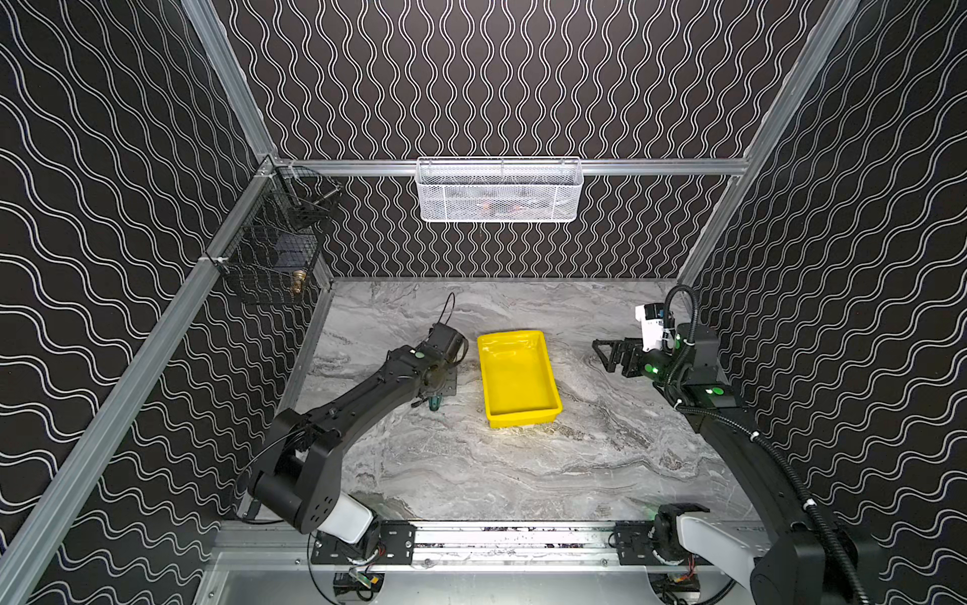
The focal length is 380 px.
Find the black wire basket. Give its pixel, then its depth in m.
(275, 245), 0.930 m
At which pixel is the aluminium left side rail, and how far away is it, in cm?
(184, 327), 63.7 cm
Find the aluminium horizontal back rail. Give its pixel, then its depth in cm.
(281, 167), 92.6 cm
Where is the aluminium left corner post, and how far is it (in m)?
(212, 34), 0.722 m
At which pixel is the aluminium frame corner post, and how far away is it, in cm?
(807, 54), 76.2 cm
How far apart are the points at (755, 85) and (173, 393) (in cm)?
131.7
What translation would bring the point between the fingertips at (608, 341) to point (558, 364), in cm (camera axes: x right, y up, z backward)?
-6.5, -7.7, -21.7
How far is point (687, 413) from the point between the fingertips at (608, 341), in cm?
25.3
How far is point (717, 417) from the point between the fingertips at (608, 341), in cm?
29.4
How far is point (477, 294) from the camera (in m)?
1.200
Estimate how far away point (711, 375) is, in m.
0.617
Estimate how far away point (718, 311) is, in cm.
108.7
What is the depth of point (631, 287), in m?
1.213
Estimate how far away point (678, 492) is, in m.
0.833
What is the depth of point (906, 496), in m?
0.586
